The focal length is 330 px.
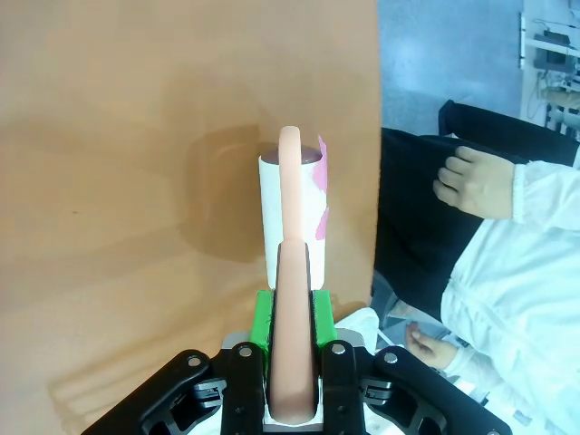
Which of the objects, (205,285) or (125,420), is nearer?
(125,420)

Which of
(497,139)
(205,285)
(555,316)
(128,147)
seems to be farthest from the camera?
(497,139)

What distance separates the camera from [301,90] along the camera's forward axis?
22.6 centimetres

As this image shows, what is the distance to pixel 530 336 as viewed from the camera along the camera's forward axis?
0.378m

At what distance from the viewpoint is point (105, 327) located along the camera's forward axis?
21.6 centimetres

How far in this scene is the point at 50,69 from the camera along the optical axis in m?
0.132

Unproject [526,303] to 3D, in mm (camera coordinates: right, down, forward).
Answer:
(355, 120, 390)

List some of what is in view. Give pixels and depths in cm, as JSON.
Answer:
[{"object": "lint roller", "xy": [292, 273], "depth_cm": 14.9}]

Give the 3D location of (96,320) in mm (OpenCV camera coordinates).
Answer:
(-143, 73, 209)

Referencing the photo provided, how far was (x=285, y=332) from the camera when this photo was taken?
4.77 inches

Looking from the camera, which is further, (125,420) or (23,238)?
(23,238)

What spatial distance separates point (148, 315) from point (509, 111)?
2888mm

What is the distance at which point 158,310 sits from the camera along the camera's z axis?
23.7cm

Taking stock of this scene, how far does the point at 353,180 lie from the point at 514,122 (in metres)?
1.537

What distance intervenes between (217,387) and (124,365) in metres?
0.194

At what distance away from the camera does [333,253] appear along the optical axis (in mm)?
320

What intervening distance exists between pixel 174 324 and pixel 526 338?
1.577 ft

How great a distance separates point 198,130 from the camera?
19.9 cm
